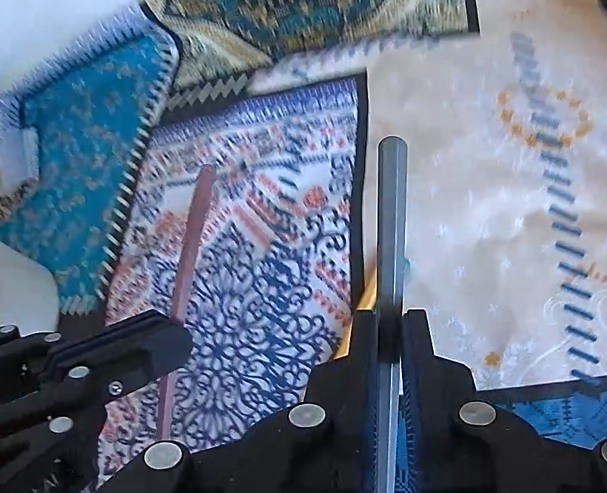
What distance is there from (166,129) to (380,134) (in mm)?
171

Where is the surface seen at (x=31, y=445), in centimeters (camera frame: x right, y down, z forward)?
(-7.2, 5.1, 9.4)

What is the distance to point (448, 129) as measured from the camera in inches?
9.12

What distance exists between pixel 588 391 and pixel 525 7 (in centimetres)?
23.8

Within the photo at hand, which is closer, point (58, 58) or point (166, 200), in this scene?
point (166, 200)

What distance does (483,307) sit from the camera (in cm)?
19.5

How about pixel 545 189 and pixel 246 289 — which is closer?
pixel 545 189

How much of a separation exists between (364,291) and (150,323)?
10.4 centimetres

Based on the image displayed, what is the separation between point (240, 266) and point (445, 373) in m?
0.177

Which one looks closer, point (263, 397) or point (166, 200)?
point (263, 397)

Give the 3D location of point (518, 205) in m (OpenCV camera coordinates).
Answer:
(0.103, -0.019, 0.203)

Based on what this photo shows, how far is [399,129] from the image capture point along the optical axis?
24.6 cm

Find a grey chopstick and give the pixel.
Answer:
(392, 228)

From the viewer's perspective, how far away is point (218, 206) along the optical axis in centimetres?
27.6

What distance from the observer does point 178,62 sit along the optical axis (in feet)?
1.184

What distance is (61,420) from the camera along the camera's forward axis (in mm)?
107

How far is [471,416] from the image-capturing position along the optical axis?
7.5 cm

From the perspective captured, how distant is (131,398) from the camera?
25.4 centimetres
